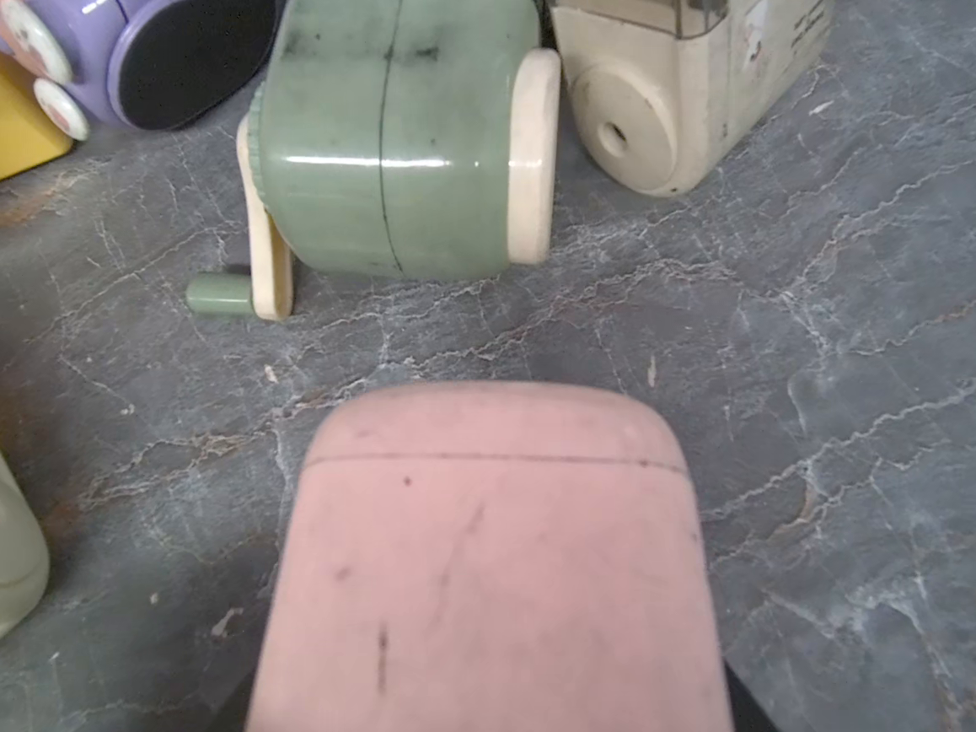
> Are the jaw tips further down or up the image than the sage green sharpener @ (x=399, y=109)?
down
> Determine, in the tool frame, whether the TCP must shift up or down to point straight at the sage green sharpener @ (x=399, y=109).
up
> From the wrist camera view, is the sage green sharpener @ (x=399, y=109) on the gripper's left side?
yes
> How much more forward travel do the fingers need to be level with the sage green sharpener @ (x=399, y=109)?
6.7 cm
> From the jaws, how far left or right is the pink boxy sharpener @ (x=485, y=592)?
left by 0.2 cm
